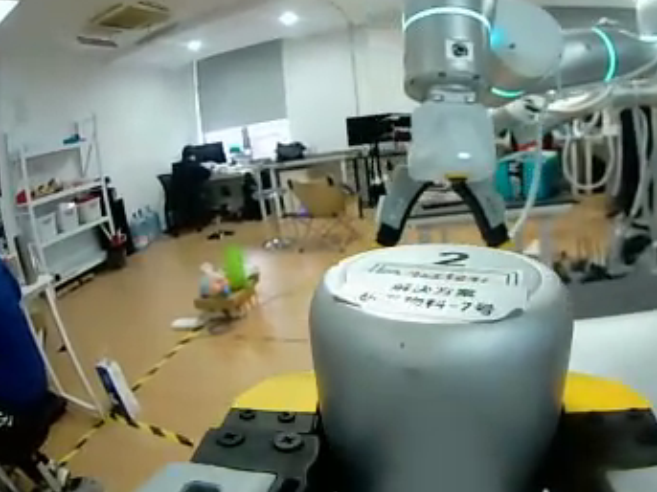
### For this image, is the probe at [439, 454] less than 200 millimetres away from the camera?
Yes.

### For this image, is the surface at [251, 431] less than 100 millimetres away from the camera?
Yes.

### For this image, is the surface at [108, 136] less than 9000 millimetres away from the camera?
Yes.

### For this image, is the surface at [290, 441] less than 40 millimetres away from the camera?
No.

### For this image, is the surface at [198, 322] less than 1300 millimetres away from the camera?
No.

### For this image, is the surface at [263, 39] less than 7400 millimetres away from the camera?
Yes.

